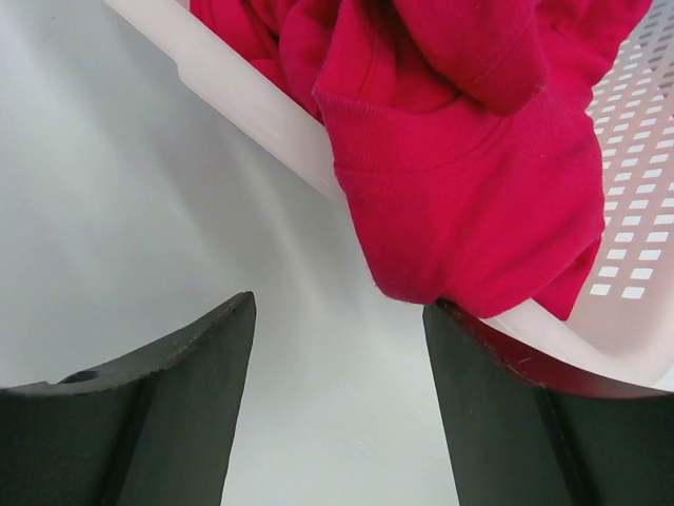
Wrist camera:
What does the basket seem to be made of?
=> Plastic
What's the camera's distance to the spot at pixel x=274, y=218? (Unit: centimeters) No need to be exact. Tell me briefly.
=> About 22 cm from the camera.
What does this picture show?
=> A red piece of clothing or fabric hangs over the rim of a pale plastic basket with small holes, on a light surface, with two dark gripper fingers in the foreground.
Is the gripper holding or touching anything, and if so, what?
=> Nothing is held between its fingers, though the right one may be touching the cloth or basket rim.
Give the depth of the red t-shirt at x=474, y=178 relative to the camera. (Unit: centimeters) No need to be exact. Answer in a sentence.
=> The camera is 12 cm from the red t-shirt at x=474, y=178.
